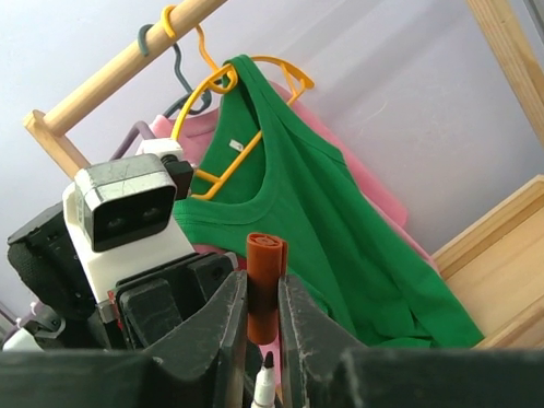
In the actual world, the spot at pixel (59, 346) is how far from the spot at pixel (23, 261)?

0.097 m

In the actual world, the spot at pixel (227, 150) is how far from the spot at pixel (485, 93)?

0.497 m

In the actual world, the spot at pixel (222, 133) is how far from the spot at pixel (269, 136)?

0.063 m

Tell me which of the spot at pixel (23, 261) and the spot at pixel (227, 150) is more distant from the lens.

the spot at pixel (227, 150)

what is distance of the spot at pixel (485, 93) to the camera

0.736 m

